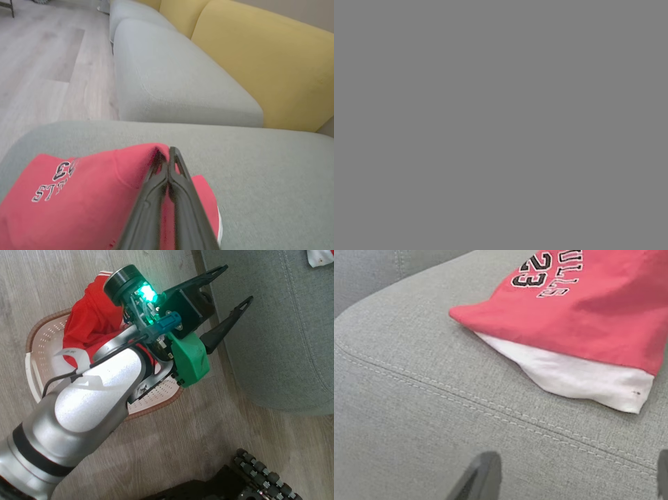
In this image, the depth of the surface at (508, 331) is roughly 12.1 inches.
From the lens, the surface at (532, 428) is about 11.4 inches away.
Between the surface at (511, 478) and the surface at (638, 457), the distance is 3.7 inches.
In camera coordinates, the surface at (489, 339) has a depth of 12.8 inches.
